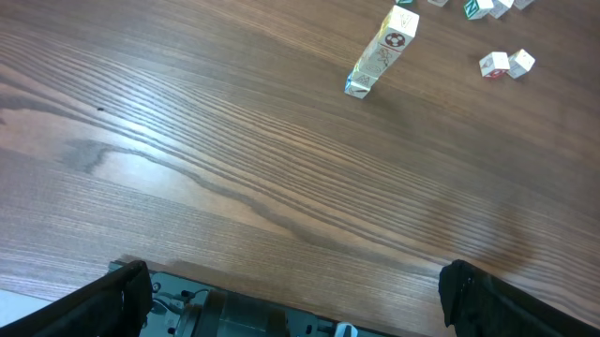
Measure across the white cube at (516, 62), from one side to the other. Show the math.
Real span ~ 3.9 cm
Edge pixels: (510, 56), (527, 72)
Span in the image = sqrt((527 - 510)**2 + (72 - 56)**2) = 23 px
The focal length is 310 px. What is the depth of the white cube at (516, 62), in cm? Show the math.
Depth = focal length * real span / span in the image = 310 * 3.9 / 23 = 52.6 cm
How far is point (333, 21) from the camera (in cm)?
48.0
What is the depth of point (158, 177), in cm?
38.2
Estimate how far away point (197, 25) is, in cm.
43.3
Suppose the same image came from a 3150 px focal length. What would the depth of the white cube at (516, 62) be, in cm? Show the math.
Depth = focal length * real span / span in the image = 3150 * 3.9 / 23 = 534.1 cm
